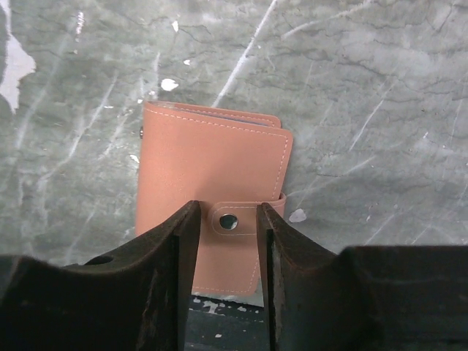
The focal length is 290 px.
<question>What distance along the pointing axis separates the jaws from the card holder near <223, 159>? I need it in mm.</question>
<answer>16 mm more.</answer>
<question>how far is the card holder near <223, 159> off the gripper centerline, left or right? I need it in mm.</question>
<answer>Something like 5 mm to the left.</answer>
